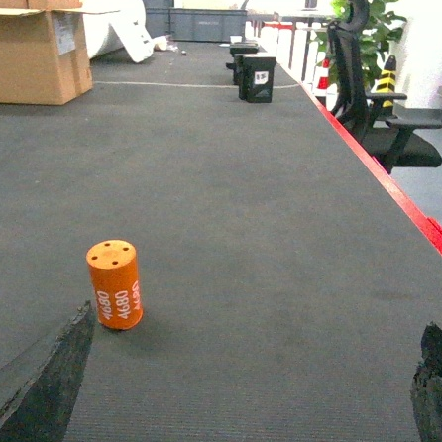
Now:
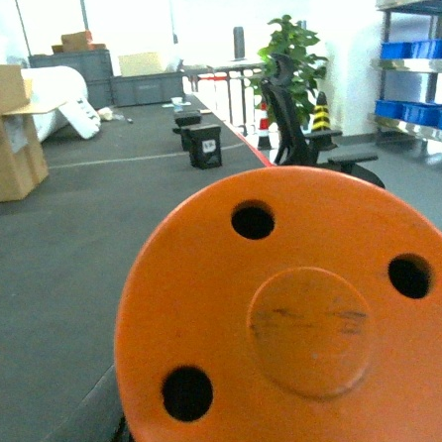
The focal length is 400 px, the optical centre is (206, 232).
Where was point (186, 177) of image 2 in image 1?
[231, 107]
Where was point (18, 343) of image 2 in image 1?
[33, 222]
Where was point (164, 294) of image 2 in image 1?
moved
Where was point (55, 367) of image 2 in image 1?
[64, 247]
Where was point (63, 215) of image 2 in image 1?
[100, 123]
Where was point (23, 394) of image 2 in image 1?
[29, 264]
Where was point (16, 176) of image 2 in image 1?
[59, 79]
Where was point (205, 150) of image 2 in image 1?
[256, 81]
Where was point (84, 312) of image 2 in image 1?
[103, 206]
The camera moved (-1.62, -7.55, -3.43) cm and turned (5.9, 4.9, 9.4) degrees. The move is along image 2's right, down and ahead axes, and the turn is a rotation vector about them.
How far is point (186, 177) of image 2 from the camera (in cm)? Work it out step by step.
Same point in image 1: (231, 107)
Lens distortion: small
Corrected for the turn = (231, 107) rotated by (-5.9, -4.9, -9.4) degrees = (180, 151)
Shift in y = 151 - 177 = -26 px
Pixels from centre = 151 - 232 = -81 px
Depth = (focal length * move down - pixels from centre * move ahead) / shift = (400 * (-7.55) - (-81) * (-3.43)) / (-26) = (-3020 - 277.83) / (-26) = -3297.83 / (-26) = 126.8 cm
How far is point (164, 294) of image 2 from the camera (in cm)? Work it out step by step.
Same point in image 1: it moved, so can't triangulate
Depth by eye ≈ 7.4 cm
